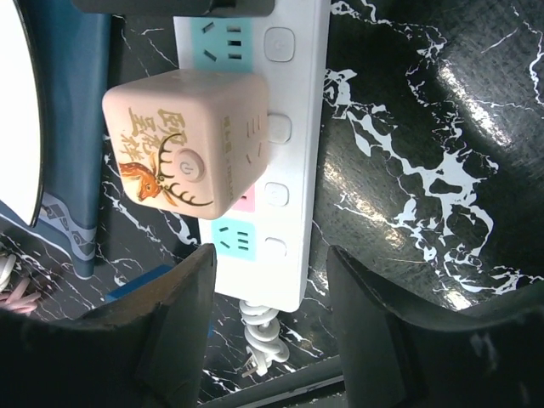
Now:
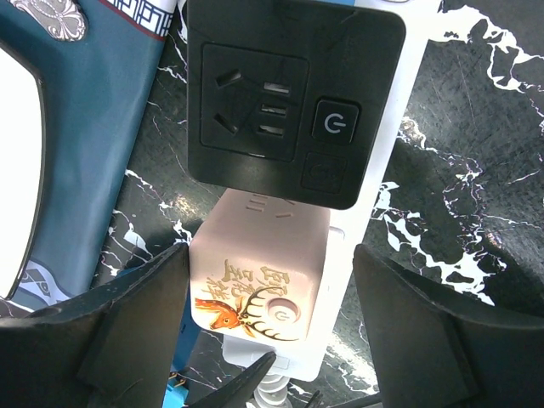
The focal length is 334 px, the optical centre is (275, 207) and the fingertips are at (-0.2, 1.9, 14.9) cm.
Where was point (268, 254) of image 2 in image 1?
[164, 97]
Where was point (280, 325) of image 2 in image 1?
[192, 185]
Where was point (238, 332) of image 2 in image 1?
[162, 202]
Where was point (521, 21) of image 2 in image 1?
out of view
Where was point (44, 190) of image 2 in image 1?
[46, 119]
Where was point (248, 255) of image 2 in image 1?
[147, 98]
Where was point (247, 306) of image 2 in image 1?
[160, 164]
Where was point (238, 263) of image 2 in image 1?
[140, 109]
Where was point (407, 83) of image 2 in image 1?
out of view
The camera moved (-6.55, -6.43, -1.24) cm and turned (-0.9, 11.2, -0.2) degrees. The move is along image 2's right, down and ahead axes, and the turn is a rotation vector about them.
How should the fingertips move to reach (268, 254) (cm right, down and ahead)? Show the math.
In image 1: (164, 97)
Lens distortion: small
Without the rotation = (164, 97) rotated by (0.9, -11.2, 0.2) degrees = (85, 80)
Shift in x = 85 - 268 = -183 px
Pixels from centre = 85 - 275 = -190 px
Depth = (focal length * move right - pixels from centre * move ahead) / shift = (334 * (-6.55) - (-190) * (-1.24)) / (-183) = (-2187.7 - 235.6) / (-183) = -2423.3 / (-183) = 13.2 cm
Right of the camera = (x - centre x) * depth / focal length = (268 - 275) * 13.2 / 334 = -0.3 cm
Down from the camera = (y - centre y) * depth / focal length = (254 - 207) * 13.2 / 334 = 1.9 cm
Offset = (right, down, depth) - fingertips = (-0.3, 1.9, 13.2) - (-0.2, 1.9, 14.9) = (-0.1, 0.0, -1.7) cm
Between the fingers? maybe
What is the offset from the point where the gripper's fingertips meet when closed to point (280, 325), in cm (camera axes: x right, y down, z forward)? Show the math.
In image 1: (192, 185)
Lens distortion: small
Without the rotation = (192, 185) rotated by (0.9, -11.2, 0.2) degrees = (118, 177)
Shift in x = 118 - 280 = -162 px
Pixels from centre = 118 - 275 = -157 px
Depth = (focal length * move right - pixels from centre * move ahead) / shift = (334 * (-6.55) - (-157) * (-1.24)) / (-162) = (-2187.7 - 194.68) / (-162) = -2382.38 / (-162) = 14.7 cm
Right of the camera = (x - centre x) * depth / focal length = (280 - 275) * 14.7 / 334 = 0.2 cm
Down from the camera = (y - centre y) * depth / focal length = (325 - 207) * 14.7 / 334 = 5.2 cm
Offset = (right, down, depth) - fingertips = (0.2, 5.2, 14.7) - (-0.2, 1.9, 14.9) = (0.4, 3.3, -0.2) cm
Between the fingers? no
